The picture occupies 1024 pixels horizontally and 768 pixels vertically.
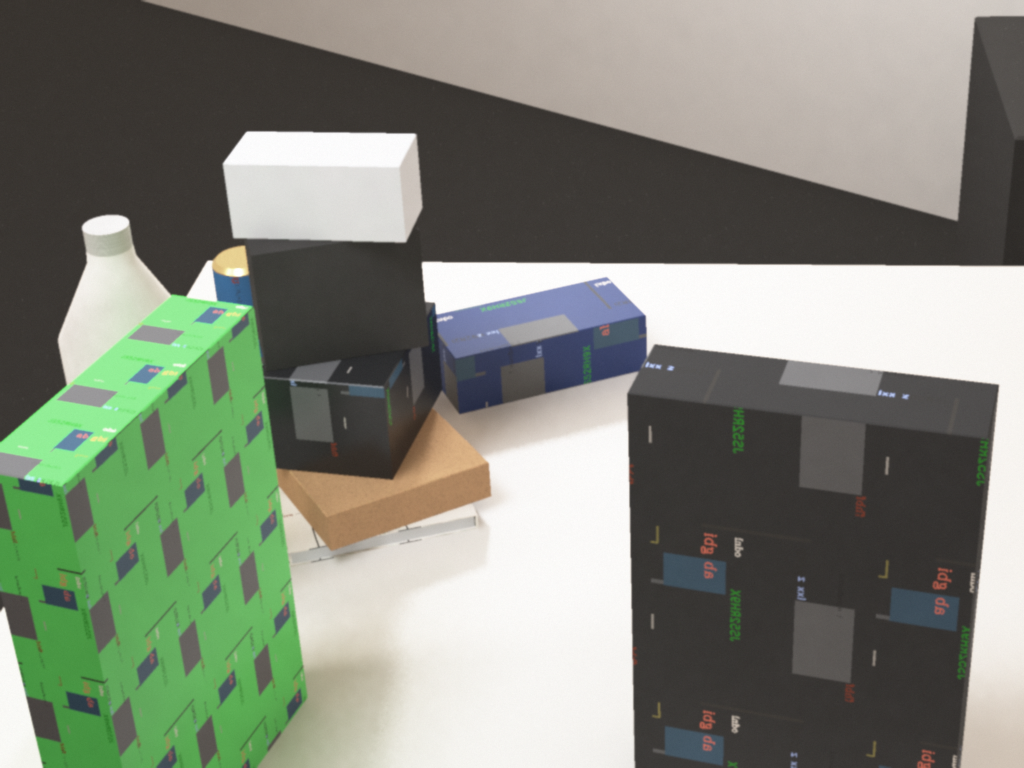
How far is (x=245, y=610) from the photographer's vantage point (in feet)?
3.638

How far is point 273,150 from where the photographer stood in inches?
51.57

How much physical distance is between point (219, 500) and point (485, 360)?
0.490 meters

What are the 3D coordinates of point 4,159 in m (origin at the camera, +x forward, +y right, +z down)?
(4.185, -1.196, -0.529)

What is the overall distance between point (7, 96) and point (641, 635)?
3.854m

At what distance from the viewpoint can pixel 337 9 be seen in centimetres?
464.2

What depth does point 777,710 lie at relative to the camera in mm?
1057

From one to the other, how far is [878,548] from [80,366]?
20.86 inches

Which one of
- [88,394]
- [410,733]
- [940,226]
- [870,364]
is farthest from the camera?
[940,226]

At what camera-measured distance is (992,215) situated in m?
2.488

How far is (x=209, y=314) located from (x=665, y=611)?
32.2cm

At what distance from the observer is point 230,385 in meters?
1.050

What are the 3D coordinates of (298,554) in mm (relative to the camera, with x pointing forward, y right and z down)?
(1347, -162, 129)

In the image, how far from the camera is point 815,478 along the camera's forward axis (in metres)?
0.968

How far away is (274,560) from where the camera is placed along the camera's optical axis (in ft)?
3.730

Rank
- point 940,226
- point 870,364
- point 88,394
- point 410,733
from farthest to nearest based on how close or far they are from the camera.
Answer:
point 940,226, point 870,364, point 410,733, point 88,394

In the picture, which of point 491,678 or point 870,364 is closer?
point 491,678

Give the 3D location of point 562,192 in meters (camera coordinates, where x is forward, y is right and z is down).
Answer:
(3.861, 0.110, -0.416)

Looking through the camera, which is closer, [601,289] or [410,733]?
[410,733]

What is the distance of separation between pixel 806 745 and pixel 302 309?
1.663ft

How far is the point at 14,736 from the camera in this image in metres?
1.195

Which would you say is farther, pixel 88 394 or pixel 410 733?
pixel 410 733

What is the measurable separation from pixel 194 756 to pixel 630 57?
3.158 m
